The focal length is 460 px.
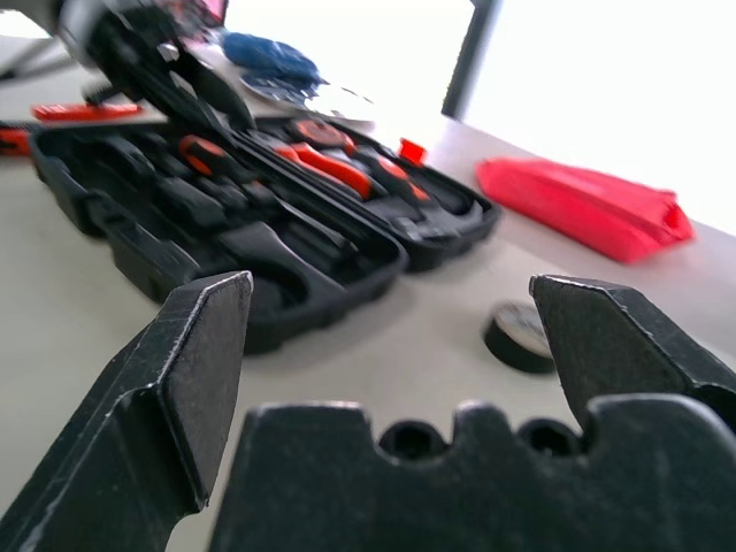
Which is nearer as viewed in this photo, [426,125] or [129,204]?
[129,204]

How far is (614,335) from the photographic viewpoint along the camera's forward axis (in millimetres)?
72

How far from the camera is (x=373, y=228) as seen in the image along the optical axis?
309mm

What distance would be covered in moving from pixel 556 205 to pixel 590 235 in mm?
47

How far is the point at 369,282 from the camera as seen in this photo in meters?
0.262

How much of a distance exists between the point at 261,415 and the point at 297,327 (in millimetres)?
176

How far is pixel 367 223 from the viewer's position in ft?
1.021

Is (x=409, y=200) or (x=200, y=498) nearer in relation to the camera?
(x=200, y=498)

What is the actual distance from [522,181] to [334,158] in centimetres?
22.2

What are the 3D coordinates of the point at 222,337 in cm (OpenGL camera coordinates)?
(-2.5, -1.2, -8.2)

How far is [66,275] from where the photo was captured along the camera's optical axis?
0.238 meters

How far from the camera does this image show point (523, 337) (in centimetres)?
26.4

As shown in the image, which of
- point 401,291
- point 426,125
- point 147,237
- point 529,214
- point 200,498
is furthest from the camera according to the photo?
point 426,125

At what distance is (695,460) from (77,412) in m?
0.070

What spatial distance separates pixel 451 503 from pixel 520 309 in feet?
0.871

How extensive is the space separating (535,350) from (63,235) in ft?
0.921

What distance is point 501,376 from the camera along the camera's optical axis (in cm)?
26.1

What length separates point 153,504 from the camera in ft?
0.200

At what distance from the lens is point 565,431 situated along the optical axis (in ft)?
0.173

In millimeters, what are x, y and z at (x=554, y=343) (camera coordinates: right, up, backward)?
(40, -15, -93)

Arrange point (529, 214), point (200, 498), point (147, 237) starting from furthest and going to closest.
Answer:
point (529, 214), point (147, 237), point (200, 498)

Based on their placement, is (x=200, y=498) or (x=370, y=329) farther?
(x=370, y=329)

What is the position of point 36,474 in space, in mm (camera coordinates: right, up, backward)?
(-38, -24, -53)
